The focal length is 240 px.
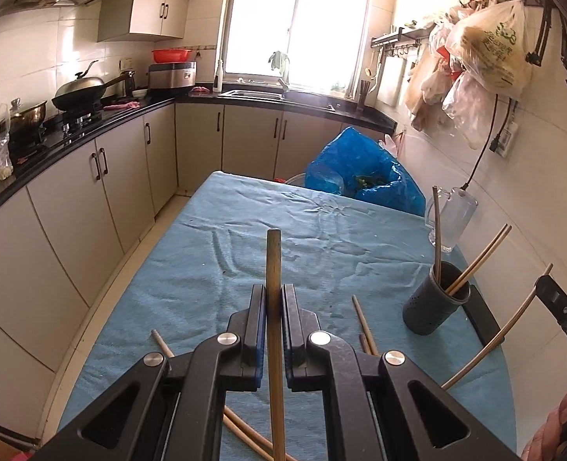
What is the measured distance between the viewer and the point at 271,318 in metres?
0.11

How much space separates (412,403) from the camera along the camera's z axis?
45 millimetres

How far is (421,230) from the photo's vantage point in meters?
0.57

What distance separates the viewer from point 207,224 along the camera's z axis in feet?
1.47

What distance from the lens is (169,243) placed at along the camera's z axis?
1.282 feet

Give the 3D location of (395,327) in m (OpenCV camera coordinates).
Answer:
(0.181, 0.154, 0.334)

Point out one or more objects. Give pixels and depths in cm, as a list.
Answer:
- wooden chopstick [273, 252]: 12.9 cm
- dark grey utensil holder [434, 303]: 28.5 cm
- black counter [92, 128]: 72.3 cm
- blue tablecloth [206, 273]: 35.9 cm
- blue plastic bag [361, 174]: 86.8 cm

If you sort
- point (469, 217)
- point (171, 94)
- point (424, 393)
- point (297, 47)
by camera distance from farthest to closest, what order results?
point (297, 47), point (171, 94), point (469, 217), point (424, 393)

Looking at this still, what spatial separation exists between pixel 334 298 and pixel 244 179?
389 millimetres

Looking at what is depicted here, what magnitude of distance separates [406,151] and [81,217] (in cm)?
162.1

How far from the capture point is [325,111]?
132.3 centimetres

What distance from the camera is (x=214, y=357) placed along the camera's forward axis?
0.07 m

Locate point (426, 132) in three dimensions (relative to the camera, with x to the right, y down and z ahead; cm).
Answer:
(69.1, -46.5, 93.1)

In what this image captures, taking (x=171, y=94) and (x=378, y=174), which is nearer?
(x=378, y=174)

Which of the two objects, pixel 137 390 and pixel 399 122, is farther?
pixel 399 122

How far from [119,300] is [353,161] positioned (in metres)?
0.82

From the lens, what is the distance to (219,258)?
388mm

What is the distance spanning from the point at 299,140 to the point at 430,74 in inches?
35.48
